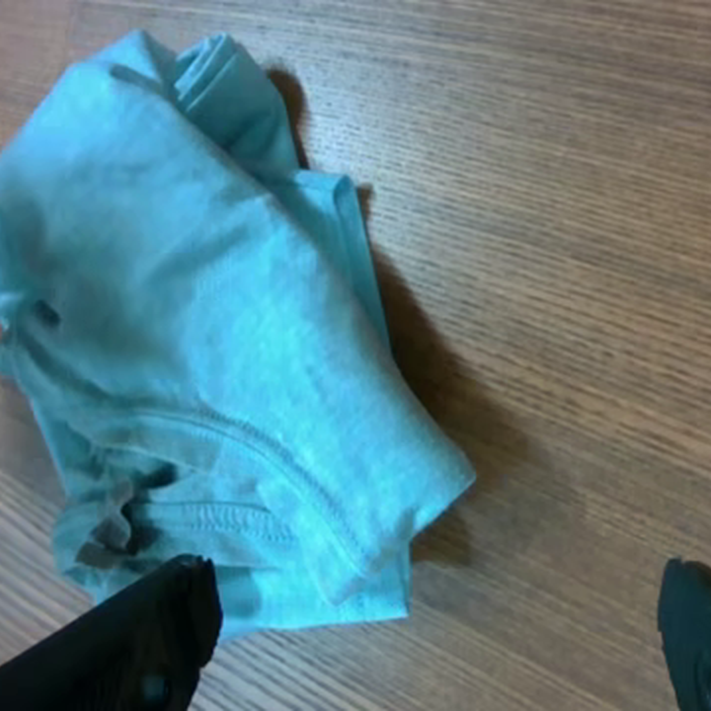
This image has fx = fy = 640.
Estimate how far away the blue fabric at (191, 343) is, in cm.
23.1
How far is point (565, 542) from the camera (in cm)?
21.3
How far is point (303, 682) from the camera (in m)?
0.250
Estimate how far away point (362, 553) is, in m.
0.198
